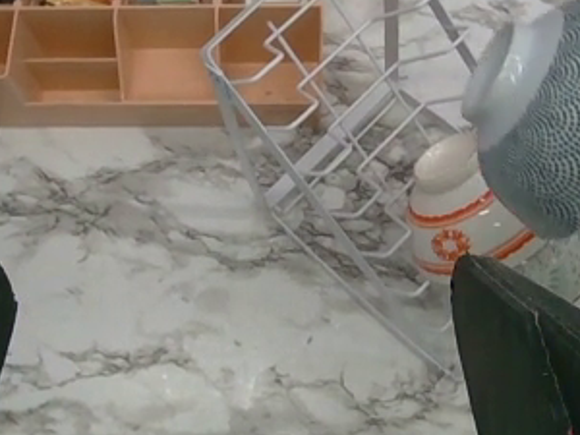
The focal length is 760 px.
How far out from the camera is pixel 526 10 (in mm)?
681

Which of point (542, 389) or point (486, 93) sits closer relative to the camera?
point (542, 389)

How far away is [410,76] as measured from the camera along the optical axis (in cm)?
66.3

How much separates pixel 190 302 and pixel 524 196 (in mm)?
337

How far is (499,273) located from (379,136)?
0.524 m

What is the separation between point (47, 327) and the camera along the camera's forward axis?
0.593 metres

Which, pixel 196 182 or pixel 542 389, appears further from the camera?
pixel 196 182

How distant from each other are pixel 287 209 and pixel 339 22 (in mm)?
188

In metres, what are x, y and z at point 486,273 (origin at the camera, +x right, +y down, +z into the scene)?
(0.033, 0.009, 0.130)

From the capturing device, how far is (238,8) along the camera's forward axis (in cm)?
57.6

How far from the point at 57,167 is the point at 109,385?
0.190m

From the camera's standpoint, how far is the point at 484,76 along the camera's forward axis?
341mm

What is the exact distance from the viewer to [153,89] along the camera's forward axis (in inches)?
24.86

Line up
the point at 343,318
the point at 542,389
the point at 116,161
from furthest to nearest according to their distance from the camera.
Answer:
the point at 116,161, the point at 343,318, the point at 542,389

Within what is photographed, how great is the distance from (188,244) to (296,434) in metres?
0.169

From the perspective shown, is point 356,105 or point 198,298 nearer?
point 198,298

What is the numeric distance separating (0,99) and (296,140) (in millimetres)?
245

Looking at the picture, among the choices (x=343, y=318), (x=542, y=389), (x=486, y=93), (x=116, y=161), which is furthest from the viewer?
(x=116, y=161)

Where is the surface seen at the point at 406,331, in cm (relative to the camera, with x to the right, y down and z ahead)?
(8.9, 8.7, 58.9)

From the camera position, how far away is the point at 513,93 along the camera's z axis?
31.4cm

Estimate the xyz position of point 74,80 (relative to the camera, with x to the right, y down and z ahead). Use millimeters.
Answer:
(-182, -116, 627)

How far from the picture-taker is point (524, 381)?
0.109m

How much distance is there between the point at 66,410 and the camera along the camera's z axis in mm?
573
